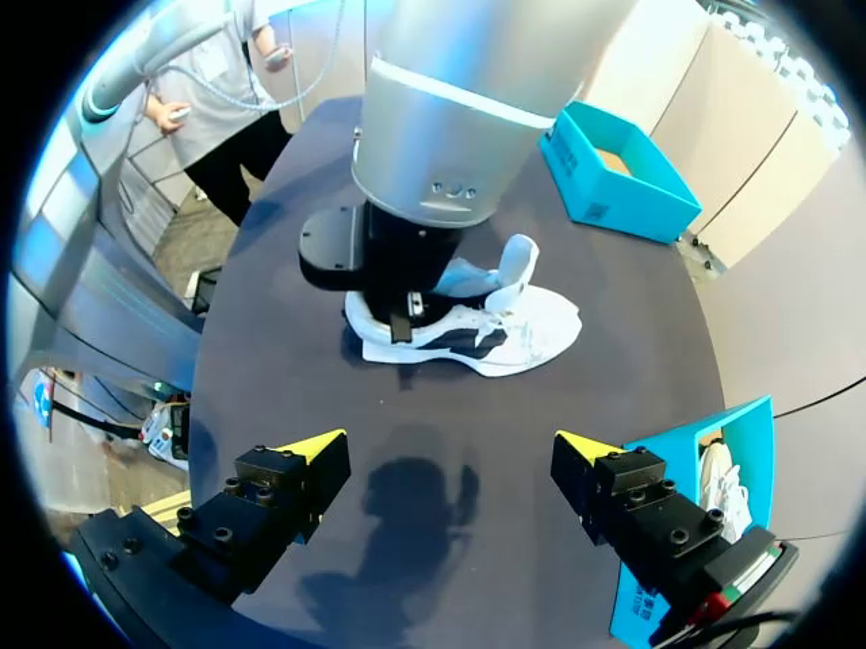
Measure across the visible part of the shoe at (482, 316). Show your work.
True span ≈ 25.8 cm
Opposite edges: (363, 357), (553, 292)
Span in the image = √((553 − 363)² + (357 − 292)²) = 201 px
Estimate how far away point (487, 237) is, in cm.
44.6
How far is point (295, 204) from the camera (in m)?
0.440
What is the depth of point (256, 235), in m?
0.407
